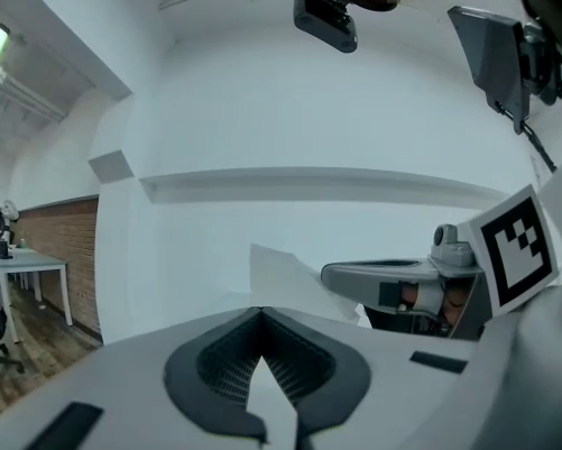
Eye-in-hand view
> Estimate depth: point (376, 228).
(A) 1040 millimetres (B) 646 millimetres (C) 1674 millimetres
A
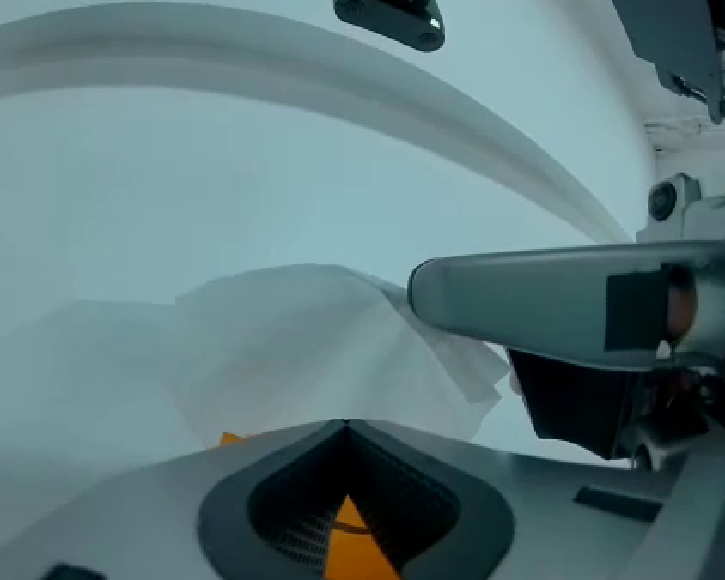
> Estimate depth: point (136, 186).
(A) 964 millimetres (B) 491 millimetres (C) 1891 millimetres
B
